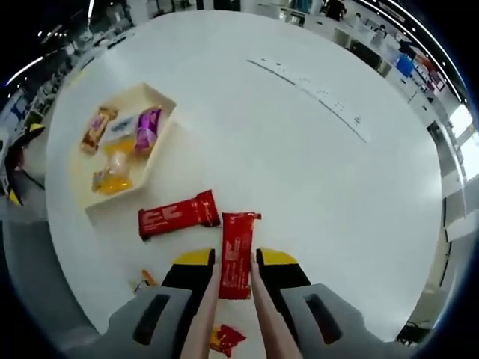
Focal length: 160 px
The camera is 6.7 inches above the table.
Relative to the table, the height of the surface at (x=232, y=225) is 1.0 inches.
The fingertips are 1.2 inches off the table.
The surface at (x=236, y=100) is 0.0 inches above the table.
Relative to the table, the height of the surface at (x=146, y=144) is 0.8 inches.
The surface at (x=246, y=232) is 1.0 inches above the table.
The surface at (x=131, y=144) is 0.8 inches above the table.
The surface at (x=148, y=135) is 0.8 inches above the table.
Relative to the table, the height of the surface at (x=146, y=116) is 0.9 inches.
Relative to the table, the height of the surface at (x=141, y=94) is 0.7 inches.
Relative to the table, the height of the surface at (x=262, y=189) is 0.0 inches.
